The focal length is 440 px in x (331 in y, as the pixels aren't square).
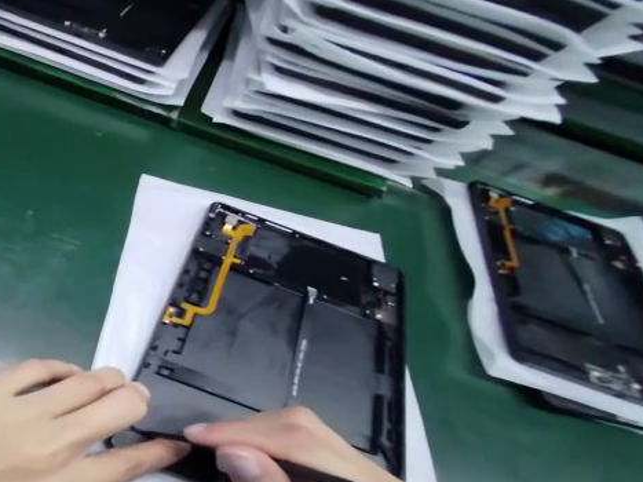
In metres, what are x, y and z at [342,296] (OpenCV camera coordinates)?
(0.016, 0.049, 0.356)

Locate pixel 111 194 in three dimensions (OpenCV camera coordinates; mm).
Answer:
(-129, -50, 300)

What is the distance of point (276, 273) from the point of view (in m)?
0.334

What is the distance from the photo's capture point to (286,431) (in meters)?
0.179

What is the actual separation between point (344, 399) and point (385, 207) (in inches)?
10.15

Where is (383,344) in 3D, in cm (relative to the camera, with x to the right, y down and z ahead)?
(3.9, 8.9, 34.8)

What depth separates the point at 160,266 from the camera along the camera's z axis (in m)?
0.275

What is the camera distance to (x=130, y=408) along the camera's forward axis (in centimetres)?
15.9

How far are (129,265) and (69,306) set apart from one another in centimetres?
5.7

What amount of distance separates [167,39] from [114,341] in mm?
355

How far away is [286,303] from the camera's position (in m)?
0.322

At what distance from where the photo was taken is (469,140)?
0.475 meters

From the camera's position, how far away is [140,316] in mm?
243

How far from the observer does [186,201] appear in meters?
0.333

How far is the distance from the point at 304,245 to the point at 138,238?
129 mm

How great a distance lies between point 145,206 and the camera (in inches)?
12.16
